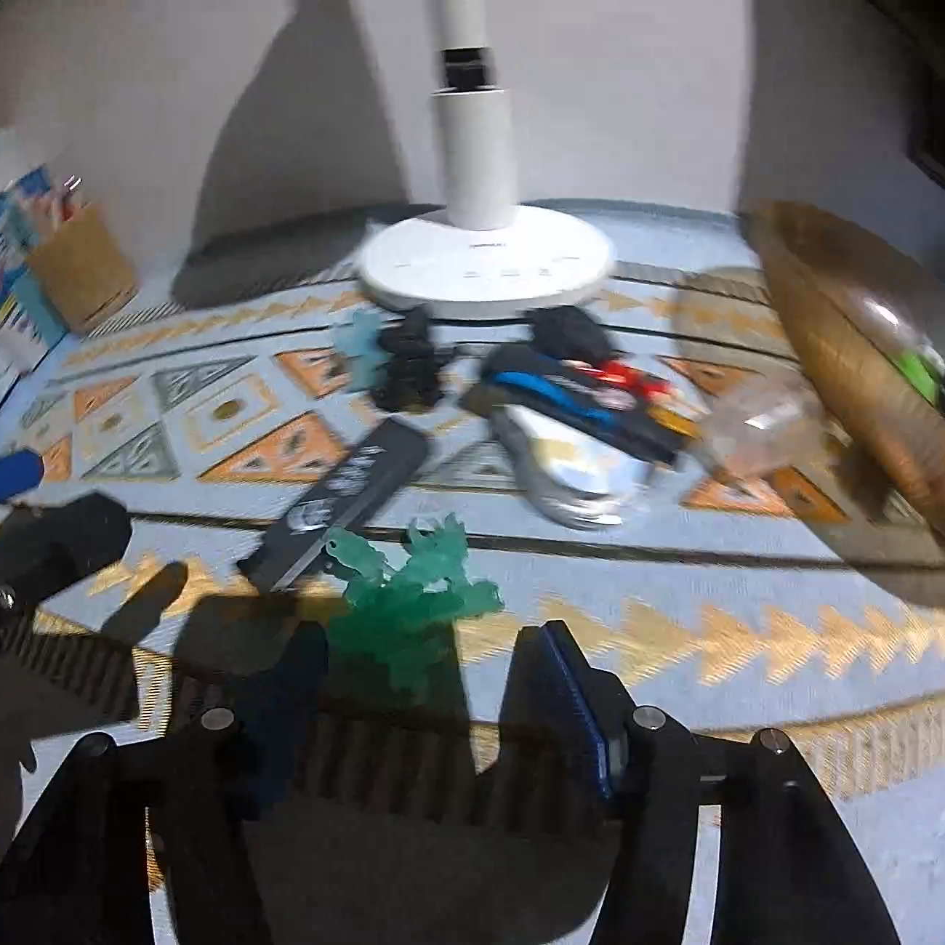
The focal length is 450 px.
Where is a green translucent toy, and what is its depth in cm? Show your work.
Pixel: (400, 618)
Endpoints: (332, 619), (501, 601)
Apparent span = sqrt((501 - 332)^2 + (619 - 601)^2) = 170 px
True span: about 5.3 cm
Distance from the camera = focal length * true span / apparent span = 450 * 5.3 / 170 = 14.0 cm
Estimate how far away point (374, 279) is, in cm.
22.7
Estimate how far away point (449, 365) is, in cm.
19.8
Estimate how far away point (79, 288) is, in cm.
29.9
